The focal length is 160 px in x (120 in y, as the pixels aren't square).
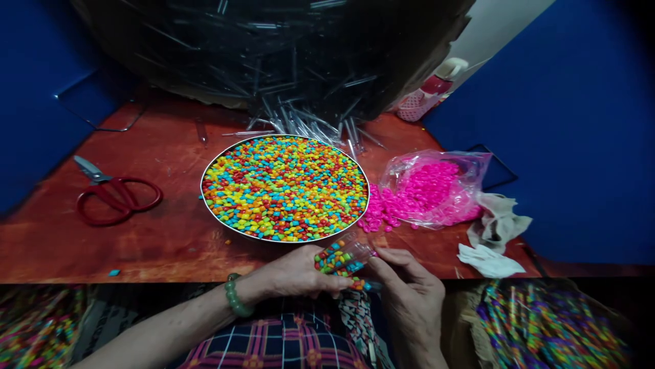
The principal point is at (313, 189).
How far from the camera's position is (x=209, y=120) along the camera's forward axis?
39.3 cm

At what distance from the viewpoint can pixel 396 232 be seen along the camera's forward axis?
322 millimetres

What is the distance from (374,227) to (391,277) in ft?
0.433

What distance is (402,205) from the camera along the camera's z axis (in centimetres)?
33.2

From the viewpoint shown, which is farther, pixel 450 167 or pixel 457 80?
pixel 457 80

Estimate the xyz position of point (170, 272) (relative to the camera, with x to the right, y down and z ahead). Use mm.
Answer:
(-196, 152, 220)

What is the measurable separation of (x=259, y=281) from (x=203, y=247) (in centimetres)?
13.2

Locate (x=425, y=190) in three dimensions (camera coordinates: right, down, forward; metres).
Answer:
(0.270, 0.004, 0.385)

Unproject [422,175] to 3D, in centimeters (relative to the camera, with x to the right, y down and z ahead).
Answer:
(26.6, -4.3, 38.9)

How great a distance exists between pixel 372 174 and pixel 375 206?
0.122 metres

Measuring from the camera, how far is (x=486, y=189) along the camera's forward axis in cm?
40.9

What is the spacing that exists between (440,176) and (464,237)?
0.186 meters

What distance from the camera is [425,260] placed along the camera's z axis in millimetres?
298

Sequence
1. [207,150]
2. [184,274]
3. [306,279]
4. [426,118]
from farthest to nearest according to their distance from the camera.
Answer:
[426,118] → [207,150] → [184,274] → [306,279]

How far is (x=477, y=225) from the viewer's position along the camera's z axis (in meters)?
0.362

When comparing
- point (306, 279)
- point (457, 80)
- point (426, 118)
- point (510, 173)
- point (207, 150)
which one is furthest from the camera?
point (426, 118)

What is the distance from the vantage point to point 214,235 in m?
0.256

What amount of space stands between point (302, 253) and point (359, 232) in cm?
14.8

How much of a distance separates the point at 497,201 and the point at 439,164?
0.153m

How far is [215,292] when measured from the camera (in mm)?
174

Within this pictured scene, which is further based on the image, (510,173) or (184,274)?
(510,173)

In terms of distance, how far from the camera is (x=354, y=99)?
0.459 meters

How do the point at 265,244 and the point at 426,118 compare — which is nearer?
the point at 265,244
